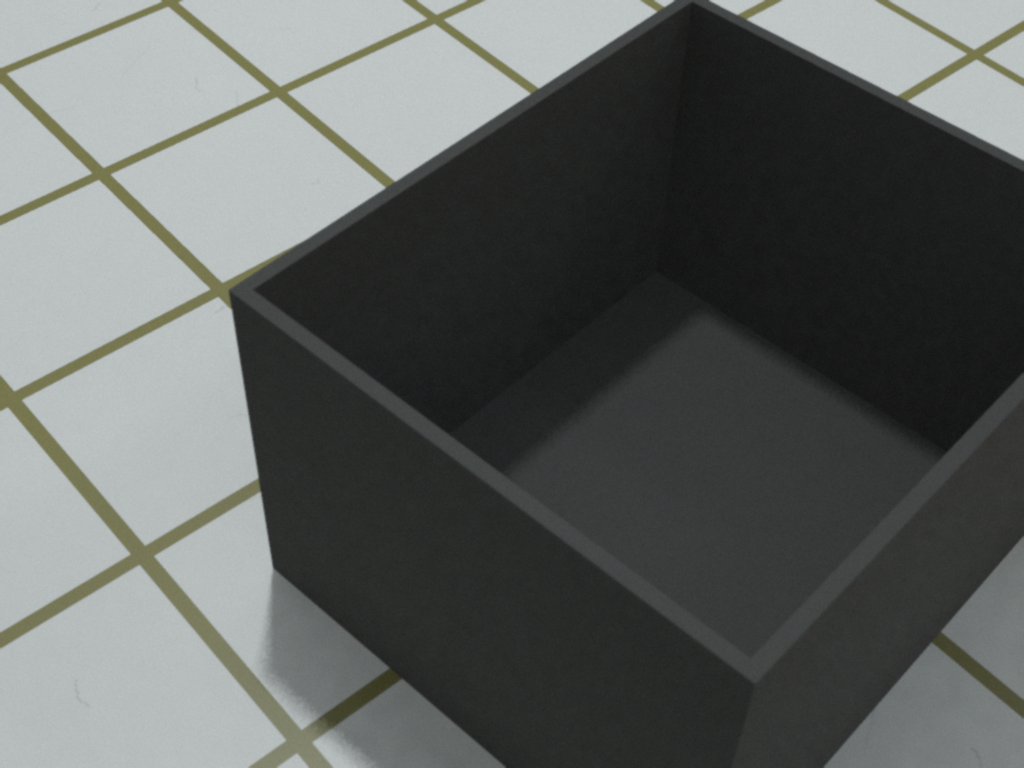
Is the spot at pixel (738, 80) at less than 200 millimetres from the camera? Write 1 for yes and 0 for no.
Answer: 0
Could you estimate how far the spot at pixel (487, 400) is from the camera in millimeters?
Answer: 329 millimetres
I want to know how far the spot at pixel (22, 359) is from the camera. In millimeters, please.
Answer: 340 millimetres
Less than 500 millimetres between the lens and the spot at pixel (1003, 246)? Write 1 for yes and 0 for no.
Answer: 1
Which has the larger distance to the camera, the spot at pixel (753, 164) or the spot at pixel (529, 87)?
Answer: the spot at pixel (529, 87)
